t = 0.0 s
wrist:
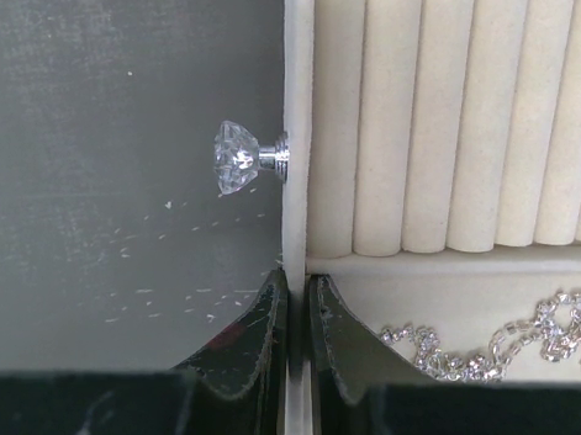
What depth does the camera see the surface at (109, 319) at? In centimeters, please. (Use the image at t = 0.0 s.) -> 22.1
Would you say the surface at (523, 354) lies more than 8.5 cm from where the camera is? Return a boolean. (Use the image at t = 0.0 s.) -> True
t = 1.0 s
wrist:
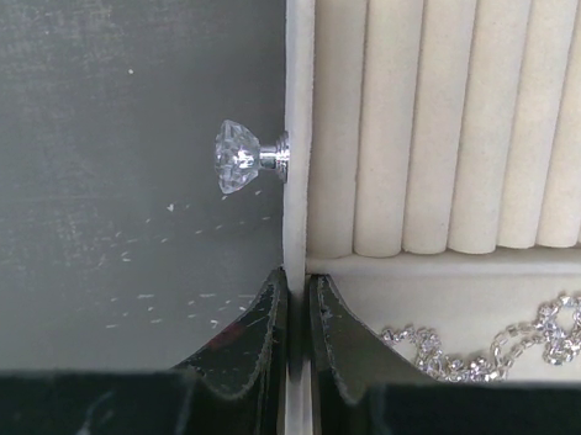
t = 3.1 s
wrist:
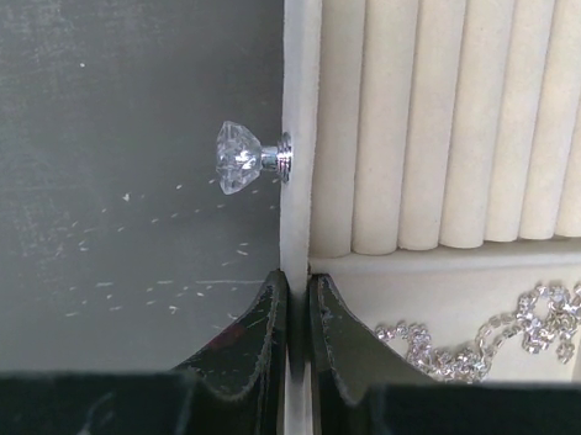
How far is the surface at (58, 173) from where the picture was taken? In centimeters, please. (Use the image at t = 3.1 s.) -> 20.0
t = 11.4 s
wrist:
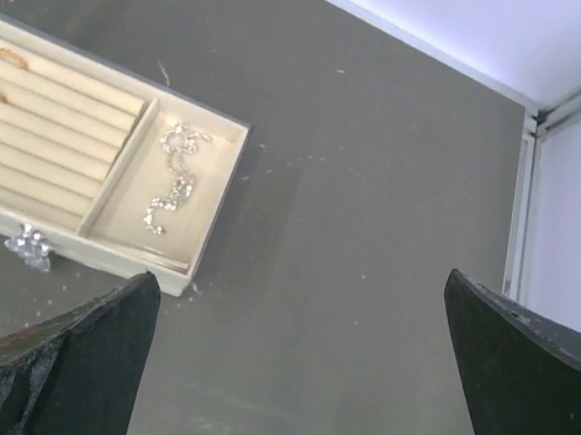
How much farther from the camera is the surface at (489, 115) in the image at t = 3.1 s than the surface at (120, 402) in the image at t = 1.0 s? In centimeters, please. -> 14.6
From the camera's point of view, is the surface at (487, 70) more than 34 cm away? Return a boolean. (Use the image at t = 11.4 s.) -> True
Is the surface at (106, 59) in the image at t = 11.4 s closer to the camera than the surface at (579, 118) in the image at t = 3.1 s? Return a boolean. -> False
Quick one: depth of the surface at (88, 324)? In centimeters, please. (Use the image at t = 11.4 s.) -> 10.3
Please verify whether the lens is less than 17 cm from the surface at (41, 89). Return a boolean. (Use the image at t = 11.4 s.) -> False
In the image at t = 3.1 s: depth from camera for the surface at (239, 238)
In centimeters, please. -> 22.7
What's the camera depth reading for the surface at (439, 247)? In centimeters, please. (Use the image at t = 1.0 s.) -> 17.6
